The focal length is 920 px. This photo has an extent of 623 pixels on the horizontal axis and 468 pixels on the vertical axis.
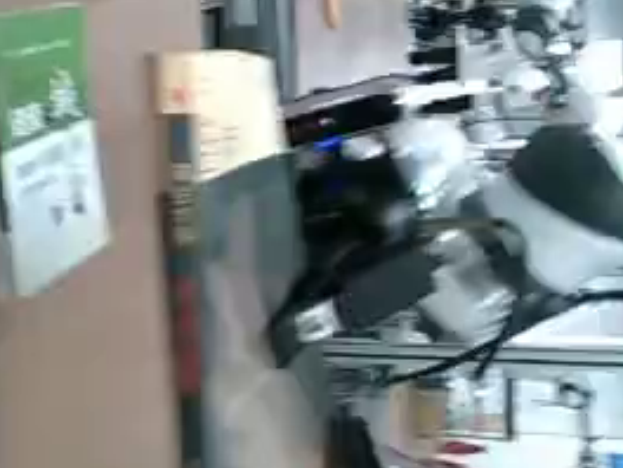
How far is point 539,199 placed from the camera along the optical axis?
0.545 m

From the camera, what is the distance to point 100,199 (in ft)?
2.914

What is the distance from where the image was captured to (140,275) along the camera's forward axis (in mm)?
1117

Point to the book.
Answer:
(246,358)

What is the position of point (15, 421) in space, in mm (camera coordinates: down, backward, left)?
(171, -825, 270)

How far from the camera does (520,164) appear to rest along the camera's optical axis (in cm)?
56.4

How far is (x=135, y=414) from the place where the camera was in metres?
1.104

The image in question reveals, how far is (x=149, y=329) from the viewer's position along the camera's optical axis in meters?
1.146

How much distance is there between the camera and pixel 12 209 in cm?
73.4

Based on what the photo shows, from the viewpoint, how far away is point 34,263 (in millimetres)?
772
